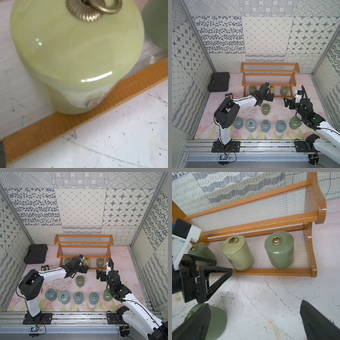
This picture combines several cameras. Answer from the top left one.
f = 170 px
How far from the camera would you say pixel (x=19, y=145) is? Roughly is fine.

155 mm

Give me the range from the camera to the cream canister near (x=76, y=43). Roughly is fine.

85 mm

How much distance separates the camera from pixel (x=108, y=86)? Roughly is fine.

97 mm

Range to pixel (x=106, y=131)? Roughly is fine.

193 mm

What's the distance to pixel (x=39, y=11) from the camera position? Roughly is fine.

86 mm

